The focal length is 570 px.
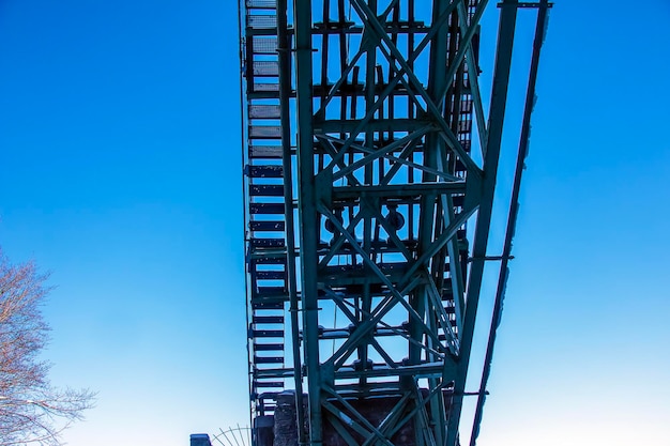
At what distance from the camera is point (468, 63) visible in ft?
23.6

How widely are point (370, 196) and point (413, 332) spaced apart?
3148 millimetres

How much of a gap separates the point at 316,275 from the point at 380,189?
142 centimetres

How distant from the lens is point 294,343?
8078 millimetres

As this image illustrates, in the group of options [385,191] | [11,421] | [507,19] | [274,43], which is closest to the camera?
[507,19]

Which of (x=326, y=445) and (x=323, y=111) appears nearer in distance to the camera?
(x=323, y=111)

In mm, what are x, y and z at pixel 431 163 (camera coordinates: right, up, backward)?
(1384, 857, -8133)

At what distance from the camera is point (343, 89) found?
818 centimetres

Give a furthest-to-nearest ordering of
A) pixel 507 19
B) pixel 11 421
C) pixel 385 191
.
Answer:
pixel 11 421 → pixel 385 191 → pixel 507 19

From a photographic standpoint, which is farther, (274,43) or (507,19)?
(274,43)

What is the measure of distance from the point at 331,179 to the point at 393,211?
168cm

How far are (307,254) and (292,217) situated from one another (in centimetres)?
59

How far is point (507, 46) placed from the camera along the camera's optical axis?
604 centimetres

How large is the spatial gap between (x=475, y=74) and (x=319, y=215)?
8.94ft

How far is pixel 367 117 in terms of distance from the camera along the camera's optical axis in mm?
6727

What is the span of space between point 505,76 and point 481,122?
83cm

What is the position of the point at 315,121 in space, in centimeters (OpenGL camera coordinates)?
(-26, 132, -740)

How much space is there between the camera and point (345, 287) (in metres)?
9.04

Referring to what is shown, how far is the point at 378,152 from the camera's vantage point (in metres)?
6.80

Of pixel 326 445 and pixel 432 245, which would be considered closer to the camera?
pixel 432 245

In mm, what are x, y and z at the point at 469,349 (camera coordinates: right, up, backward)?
(1796, -1689, -7609)

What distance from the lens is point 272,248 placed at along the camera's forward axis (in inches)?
366

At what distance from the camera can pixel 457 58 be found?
21.9 ft
